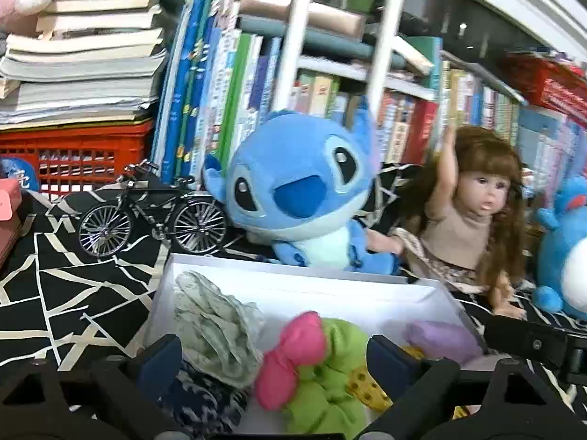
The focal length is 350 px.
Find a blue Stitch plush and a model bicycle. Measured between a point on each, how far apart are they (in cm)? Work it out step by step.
Blue Stitch plush: at (302, 194), depth ≈ 30.4 cm
Model bicycle: at (152, 217), depth ≈ 38.0 cm
Difference in the image plane ≈ 16.4 cm
Depth difference = 38.0 − 30.4 = 7.6 cm
Distance = √(difference in the image plane² + depth difference²) = √(16.4² + 7.6²) = 18.1 cm
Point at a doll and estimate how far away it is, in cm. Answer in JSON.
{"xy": [470, 222], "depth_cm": 40.0}
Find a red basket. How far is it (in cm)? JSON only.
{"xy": [68, 152], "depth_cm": 34.6}
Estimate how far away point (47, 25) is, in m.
0.284
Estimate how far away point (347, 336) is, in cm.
22.3
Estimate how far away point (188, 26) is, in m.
0.316
